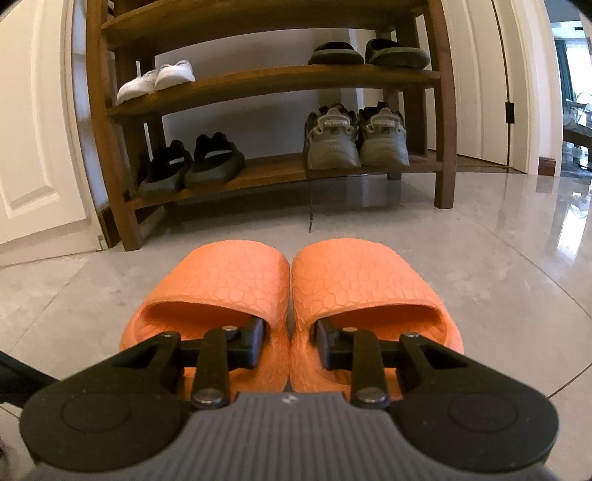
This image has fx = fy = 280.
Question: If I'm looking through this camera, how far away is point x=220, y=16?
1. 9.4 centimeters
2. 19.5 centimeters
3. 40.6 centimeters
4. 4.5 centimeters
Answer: 3. 40.6 centimeters

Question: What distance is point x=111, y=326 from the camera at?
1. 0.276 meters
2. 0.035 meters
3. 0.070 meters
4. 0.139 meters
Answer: 1. 0.276 meters

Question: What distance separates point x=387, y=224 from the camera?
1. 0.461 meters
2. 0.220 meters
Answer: 1. 0.461 meters

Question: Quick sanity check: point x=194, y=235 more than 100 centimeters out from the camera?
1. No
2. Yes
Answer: 1. No

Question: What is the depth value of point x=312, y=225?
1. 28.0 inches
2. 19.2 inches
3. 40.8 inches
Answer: 2. 19.2 inches

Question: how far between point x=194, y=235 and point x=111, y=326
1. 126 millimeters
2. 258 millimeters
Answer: 2. 258 millimeters

